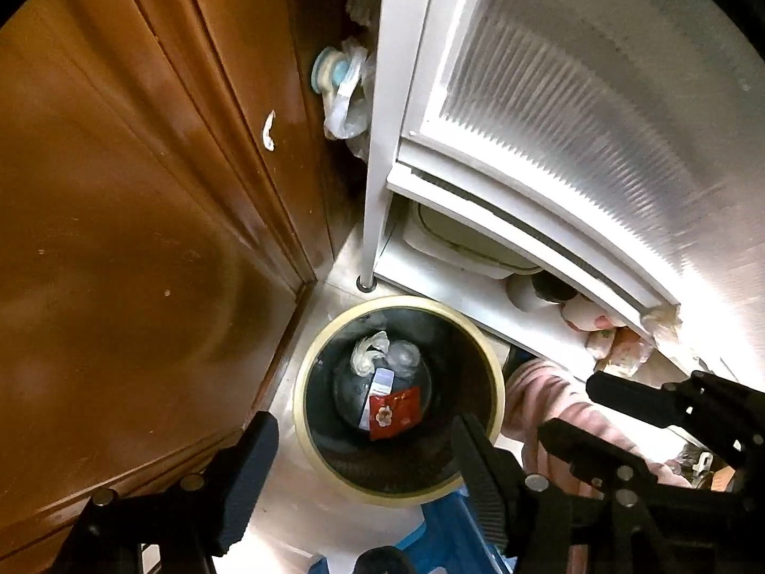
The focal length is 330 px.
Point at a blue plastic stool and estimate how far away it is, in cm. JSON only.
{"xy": [448, 539], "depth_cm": 40.1}
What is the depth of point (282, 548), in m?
0.539
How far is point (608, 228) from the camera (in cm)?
16.1
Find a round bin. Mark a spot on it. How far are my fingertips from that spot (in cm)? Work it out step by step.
Where the fingertips would meet: pixel (368, 414), depth ≈ 13.1 cm
Round bin: pixel (409, 469), depth ≈ 41.4 cm
Ahead = object depth - fingertip depth = 41.4 - 13.1 = 28.3 cm
Right of the fingertips ≈ 5.5 cm
Down from the fingertips ≈ 15.5 cm
Total distance = √(ahead² + right² + down²) = √(28.3² + 5.5² + 15.5²) = 32.7 cm
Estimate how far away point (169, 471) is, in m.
0.225
